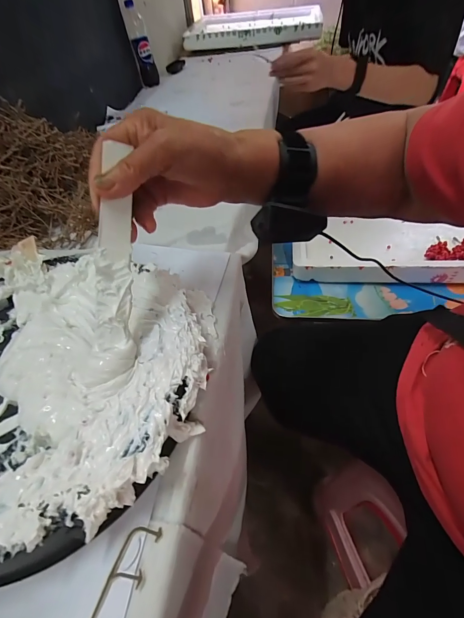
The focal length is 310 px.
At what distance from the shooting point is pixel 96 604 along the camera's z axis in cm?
18.3

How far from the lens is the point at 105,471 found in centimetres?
19.5

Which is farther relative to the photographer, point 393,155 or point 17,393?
point 393,155

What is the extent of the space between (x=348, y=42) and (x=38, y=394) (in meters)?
1.34

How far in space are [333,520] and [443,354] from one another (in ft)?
1.73

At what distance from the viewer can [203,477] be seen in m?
0.24

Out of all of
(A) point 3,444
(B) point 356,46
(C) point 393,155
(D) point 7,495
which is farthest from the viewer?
(B) point 356,46

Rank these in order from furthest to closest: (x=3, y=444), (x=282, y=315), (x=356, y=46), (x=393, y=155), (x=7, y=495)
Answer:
(x=356, y=46) > (x=282, y=315) > (x=393, y=155) > (x=3, y=444) > (x=7, y=495)

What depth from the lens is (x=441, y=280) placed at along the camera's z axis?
2.026 ft

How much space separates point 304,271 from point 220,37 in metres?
1.26

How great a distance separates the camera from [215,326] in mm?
314

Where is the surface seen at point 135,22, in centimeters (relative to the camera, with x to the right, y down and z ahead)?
(-31.3, -92.5, 98.4)

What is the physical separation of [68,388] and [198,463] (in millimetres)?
114

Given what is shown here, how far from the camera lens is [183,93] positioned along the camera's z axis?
1038 millimetres

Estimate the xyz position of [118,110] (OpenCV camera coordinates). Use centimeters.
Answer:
(-35.2, -61.6, 94.5)

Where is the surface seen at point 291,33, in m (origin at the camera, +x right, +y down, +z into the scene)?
(0.246, -1.148, 1.275)

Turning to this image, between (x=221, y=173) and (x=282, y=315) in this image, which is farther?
(x=282, y=315)

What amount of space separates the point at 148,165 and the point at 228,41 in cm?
149.2

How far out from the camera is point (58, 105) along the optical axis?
84.7 cm

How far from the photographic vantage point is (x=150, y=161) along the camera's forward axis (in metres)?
0.22

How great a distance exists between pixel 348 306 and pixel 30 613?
58.7 centimetres

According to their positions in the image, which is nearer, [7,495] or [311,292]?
[7,495]

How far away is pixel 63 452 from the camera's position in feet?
0.66
